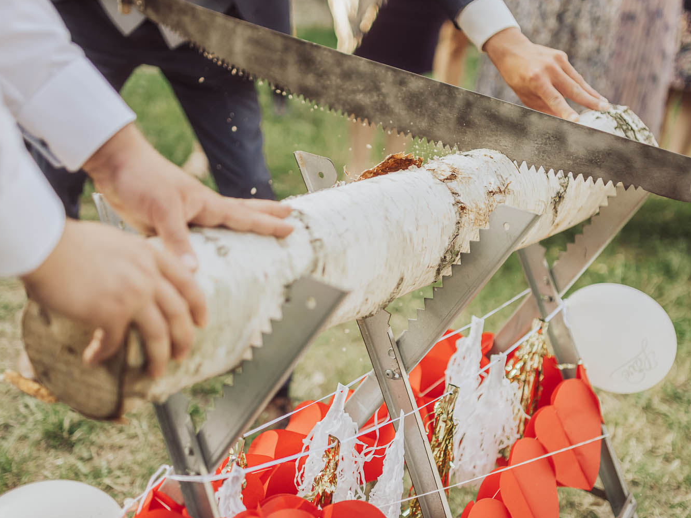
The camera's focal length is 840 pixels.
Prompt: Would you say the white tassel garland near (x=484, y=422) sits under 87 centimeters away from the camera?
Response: no

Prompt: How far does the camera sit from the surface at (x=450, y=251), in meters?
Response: 1.176 meters from the camera.

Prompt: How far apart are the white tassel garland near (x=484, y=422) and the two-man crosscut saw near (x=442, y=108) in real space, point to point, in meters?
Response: Around 0.534 meters, point to point.

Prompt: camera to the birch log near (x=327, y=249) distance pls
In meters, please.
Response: Roughly 0.992 meters from the viewpoint.

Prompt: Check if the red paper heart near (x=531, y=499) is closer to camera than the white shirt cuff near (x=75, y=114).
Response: no

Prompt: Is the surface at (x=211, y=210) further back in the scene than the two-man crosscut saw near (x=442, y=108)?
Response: no

